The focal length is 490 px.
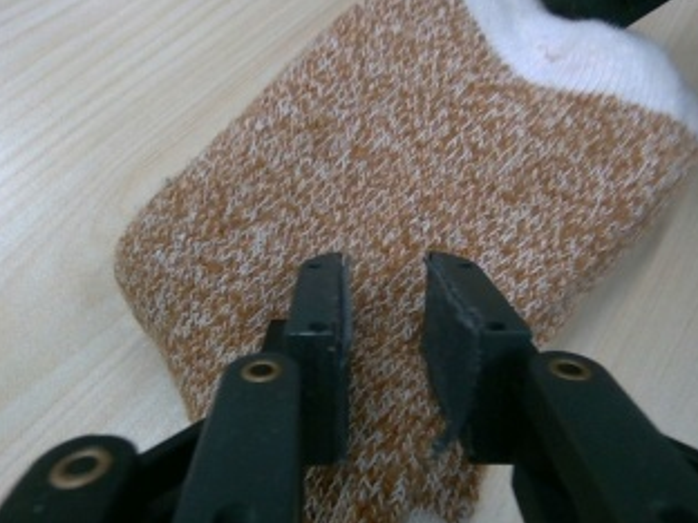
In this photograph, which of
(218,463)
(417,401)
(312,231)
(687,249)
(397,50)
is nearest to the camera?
(218,463)

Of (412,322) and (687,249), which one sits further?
(687,249)

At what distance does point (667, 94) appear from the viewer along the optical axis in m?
0.137

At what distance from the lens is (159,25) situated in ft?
0.688

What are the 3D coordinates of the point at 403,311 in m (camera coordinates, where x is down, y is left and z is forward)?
(0.011, -0.012, 0.105)

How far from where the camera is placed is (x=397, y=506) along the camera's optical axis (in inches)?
3.36

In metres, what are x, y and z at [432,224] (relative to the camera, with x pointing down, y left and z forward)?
(-0.009, -0.020, 0.116)

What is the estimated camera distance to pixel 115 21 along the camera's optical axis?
0.210 m

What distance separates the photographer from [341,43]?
0.138m

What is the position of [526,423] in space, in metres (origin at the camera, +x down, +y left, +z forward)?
(0.024, -0.026, 0.072)

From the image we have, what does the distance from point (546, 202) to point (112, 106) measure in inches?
6.38

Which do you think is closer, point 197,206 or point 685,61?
point 197,206

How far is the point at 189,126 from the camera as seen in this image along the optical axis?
0.184 m

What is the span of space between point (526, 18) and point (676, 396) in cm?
12.4

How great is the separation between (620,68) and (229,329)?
0.130 metres

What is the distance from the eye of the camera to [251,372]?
2.73 inches

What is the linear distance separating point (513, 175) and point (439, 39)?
48 millimetres

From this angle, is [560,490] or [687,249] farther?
[687,249]

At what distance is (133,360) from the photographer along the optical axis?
142mm

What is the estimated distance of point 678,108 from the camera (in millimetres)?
136

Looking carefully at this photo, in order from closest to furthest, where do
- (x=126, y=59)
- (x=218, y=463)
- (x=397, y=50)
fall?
(x=218, y=463) → (x=397, y=50) → (x=126, y=59)

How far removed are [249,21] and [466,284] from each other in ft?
0.591

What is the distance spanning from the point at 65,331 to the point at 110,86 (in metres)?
0.103
